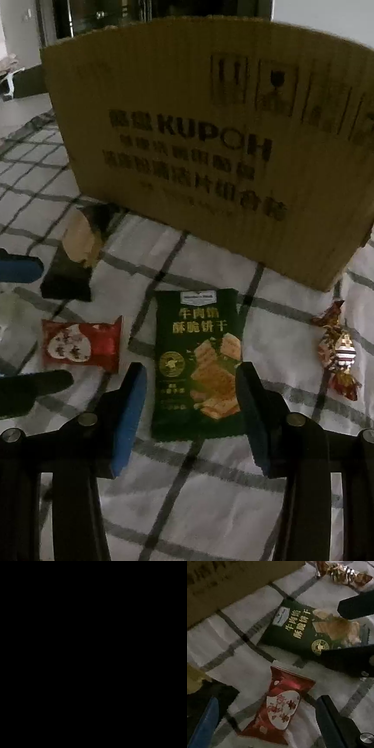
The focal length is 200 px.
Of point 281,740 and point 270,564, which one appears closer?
point 281,740

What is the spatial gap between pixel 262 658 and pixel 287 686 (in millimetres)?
39

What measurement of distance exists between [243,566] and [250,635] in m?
0.061

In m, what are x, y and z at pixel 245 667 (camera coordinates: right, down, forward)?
(-0.028, 0.010, 0.160)

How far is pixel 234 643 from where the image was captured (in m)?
0.171

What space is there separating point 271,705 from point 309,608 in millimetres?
89

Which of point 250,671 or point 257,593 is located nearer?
point 250,671

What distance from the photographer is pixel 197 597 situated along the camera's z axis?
0.156 m

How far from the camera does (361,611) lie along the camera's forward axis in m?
0.148

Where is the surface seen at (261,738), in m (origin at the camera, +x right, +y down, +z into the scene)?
(-0.012, 0.055, 0.125)

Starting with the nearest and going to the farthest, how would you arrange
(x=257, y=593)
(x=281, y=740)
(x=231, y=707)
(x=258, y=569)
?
(x=281, y=740) → (x=231, y=707) → (x=258, y=569) → (x=257, y=593)

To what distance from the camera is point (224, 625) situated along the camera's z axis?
18.0cm

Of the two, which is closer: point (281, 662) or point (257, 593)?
point (281, 662)

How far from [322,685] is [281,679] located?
0.034 metres

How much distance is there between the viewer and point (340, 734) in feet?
0.271

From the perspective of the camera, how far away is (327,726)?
0.096 metres

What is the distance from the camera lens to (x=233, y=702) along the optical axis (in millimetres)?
146

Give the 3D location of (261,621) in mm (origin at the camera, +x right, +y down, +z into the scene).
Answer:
(-17, -29, 181)

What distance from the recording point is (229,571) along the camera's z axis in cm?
15.6

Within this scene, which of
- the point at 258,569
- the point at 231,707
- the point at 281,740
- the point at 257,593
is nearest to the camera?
the point at 281,740

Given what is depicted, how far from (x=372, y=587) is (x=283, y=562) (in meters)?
0.099

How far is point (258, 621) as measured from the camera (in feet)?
0.595

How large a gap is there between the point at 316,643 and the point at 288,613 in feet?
0.114
